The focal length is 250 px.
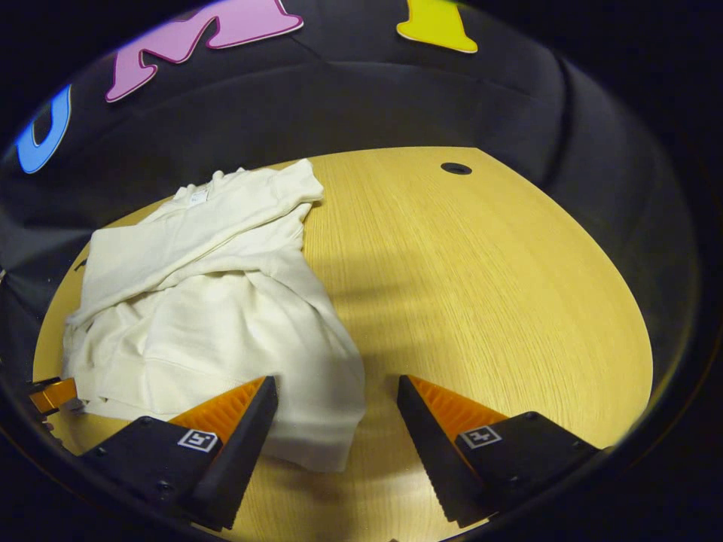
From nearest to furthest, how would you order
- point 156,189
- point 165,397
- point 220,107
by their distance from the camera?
point 165,397
point 220,107
point 156,189

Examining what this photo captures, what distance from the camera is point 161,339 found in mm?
132

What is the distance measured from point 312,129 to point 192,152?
0.795 feet

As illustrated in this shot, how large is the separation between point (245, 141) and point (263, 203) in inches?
7.75

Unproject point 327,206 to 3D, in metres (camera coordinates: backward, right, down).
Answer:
(-0.302, -0.043, -0.095)

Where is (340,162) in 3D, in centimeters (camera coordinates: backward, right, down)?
(-40.3, -3.3, -22.6)

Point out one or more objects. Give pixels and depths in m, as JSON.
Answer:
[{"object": "wooden table", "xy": [484, 285], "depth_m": 0.202}]

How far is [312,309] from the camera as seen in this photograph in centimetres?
17.1

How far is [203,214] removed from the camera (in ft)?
0.982

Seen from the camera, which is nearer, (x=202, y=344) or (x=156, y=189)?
(x=202, y=344)

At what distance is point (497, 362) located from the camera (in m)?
0.151

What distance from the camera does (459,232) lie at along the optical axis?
0.833 feet

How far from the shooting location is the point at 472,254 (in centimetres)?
22.9

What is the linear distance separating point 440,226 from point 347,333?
0.176 metres

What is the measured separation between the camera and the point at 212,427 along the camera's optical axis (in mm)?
69

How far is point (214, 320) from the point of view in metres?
0.161

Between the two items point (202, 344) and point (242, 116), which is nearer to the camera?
point (202, 344)

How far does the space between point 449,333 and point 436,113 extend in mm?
464
